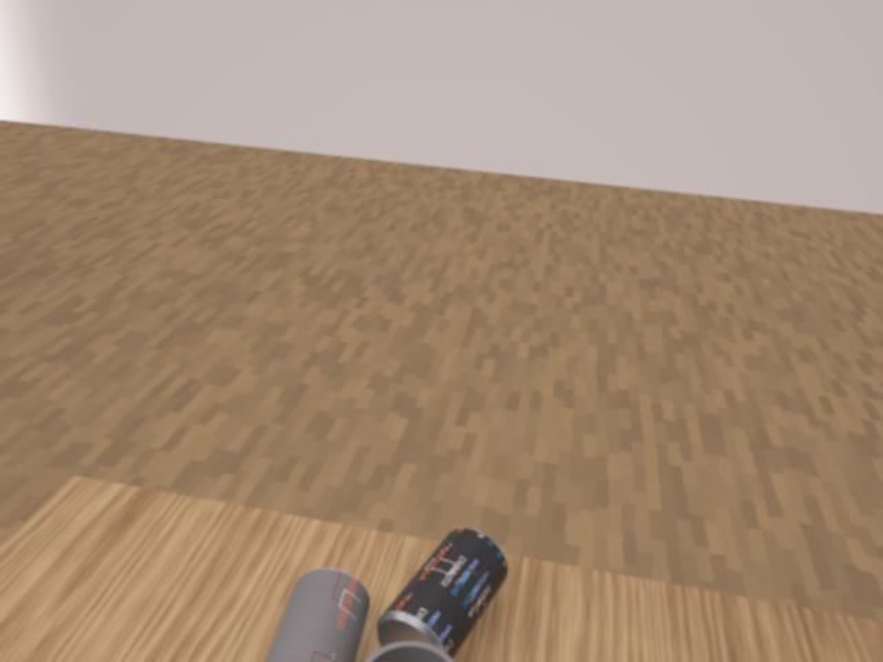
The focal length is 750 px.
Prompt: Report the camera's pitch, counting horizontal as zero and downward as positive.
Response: 27°

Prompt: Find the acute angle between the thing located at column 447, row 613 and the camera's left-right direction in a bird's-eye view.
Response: 61°

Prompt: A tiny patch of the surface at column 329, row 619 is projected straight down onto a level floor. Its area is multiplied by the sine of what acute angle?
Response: 70°

